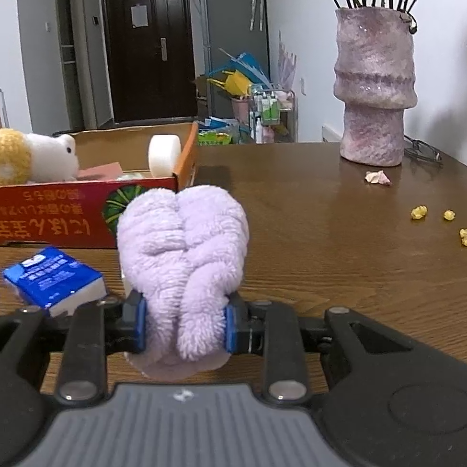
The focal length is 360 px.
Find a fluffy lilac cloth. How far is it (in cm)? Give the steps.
Pixel: (182, 246)
Edges: (132, 287), (241, 278)
Size in the image = √((241 − 132)² + (287 − 278)²) = 109 px
Actual size ≈ 3.8 cm
Depth = focal length × actual size ÷ size in the image = 360 × 3.8 ÷ 109 = 12.6 cm
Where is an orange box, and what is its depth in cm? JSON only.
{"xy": [78, 214], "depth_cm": 32.0}
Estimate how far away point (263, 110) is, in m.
1.89
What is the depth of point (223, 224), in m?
0.13
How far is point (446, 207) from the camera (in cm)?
35.2
